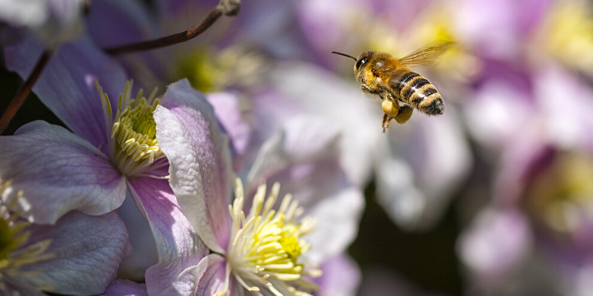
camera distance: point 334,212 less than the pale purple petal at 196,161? No.
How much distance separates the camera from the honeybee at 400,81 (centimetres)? 12.3
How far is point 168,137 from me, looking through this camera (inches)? 4.1
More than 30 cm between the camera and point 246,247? No.
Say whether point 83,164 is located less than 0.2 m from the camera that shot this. Yes.
